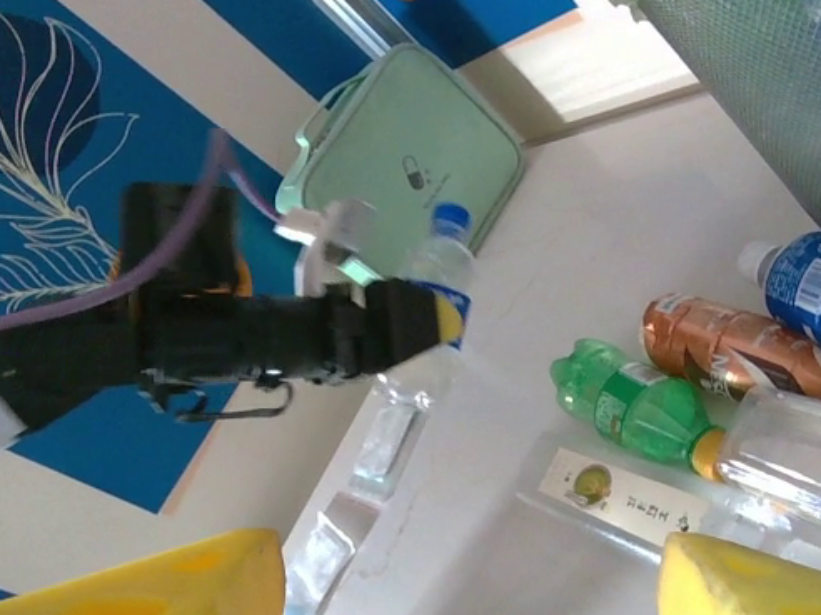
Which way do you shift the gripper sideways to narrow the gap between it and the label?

right

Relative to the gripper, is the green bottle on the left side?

no

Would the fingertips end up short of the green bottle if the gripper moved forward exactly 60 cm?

no

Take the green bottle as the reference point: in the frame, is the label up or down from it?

up

